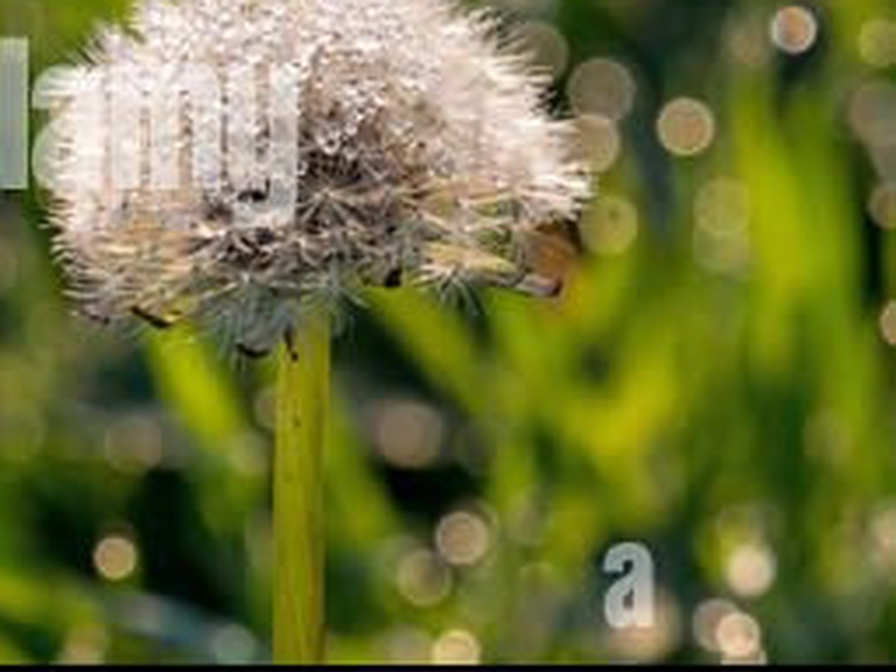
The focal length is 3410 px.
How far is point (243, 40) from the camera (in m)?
0.270
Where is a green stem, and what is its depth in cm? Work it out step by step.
Pixel: (299, 491)
Edge pixels: (295, 663), (306, 316)
Size in pixels = √((306 - 295)² + (663 - 316)²) = 347 px
True size ≈ 2.7 cm
Distance from the camera = focal length × true size / size in pixels = 3410 × 2.7 / 347 = 26.5 cm
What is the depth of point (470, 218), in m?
0.266
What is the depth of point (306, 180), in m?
0.261
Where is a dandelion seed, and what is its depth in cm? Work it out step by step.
Pixel: (341, 173)
Edge pixels: (54, 180), (565, 124)
Size in pixels = √((565 - 54)² + (180 - 124)²) = 514 px
True size ≈ 4.0 cm
Distance from the camera = focal length × true size / size in pixels = 3410 × 4.0 / 514 = 26.5 cm
